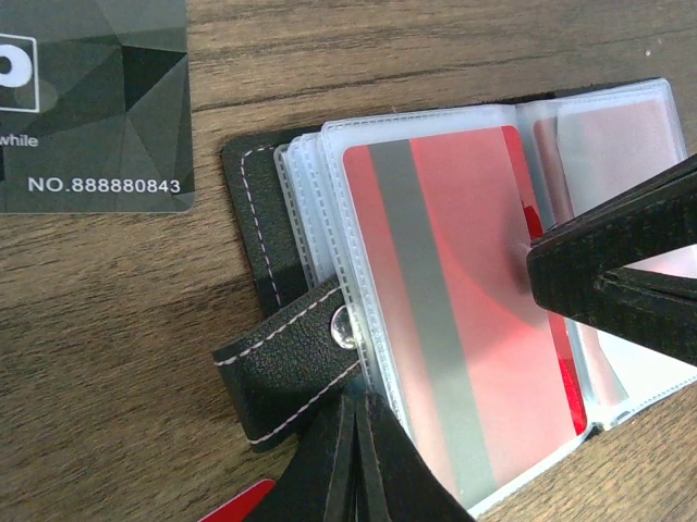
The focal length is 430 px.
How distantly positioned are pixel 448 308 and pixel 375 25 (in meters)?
0.076

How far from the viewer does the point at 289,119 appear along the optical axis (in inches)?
4.00

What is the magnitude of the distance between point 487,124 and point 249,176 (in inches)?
2.39

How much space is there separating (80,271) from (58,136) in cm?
2.7

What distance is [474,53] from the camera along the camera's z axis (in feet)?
0.406

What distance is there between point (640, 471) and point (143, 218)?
168mm

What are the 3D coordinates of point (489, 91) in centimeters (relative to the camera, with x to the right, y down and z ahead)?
(4.0, -5.1, 12.5)

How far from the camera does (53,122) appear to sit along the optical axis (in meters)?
0.083

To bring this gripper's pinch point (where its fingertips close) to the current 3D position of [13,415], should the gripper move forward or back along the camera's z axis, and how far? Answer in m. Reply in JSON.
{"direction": "back", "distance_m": 0.017}

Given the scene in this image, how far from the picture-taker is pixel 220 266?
0.094 meters

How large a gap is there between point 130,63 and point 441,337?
0.090m

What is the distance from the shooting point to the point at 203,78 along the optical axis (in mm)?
95

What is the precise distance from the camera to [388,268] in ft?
0.304

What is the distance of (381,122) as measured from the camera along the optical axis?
95 mm

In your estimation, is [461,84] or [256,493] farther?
[461,84]

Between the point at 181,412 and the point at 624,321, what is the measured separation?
0.095 meters

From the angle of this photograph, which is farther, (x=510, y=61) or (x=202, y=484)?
(x=510, y=61)

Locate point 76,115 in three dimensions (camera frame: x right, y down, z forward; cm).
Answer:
(-5.5, -3.0, 8.4)

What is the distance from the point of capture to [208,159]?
0.094 m

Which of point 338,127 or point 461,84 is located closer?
point 338,127

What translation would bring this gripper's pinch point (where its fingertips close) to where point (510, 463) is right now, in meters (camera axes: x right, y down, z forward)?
(0.038, 0.014, 0.008)

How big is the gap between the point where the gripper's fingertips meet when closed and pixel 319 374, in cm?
1.7

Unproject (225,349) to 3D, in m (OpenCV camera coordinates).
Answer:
(-0.023, 0.015, 0.077)

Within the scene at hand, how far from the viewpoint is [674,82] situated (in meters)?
0.159

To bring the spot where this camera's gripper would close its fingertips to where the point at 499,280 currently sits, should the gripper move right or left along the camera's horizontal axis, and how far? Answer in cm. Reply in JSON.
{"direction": "right", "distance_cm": 3.6}
